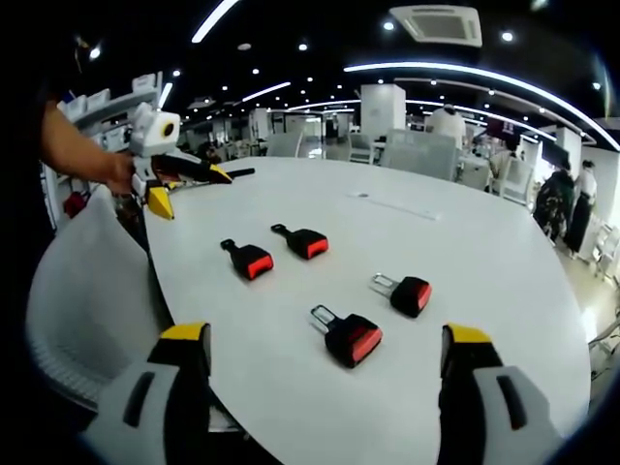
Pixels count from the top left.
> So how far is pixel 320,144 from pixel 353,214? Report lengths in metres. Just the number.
5.794
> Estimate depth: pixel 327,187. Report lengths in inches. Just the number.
29.1
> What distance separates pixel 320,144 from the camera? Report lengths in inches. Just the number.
221.9
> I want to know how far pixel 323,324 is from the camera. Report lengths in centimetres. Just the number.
22.9
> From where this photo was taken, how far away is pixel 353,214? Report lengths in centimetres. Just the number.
51.6
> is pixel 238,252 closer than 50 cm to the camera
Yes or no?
Yes
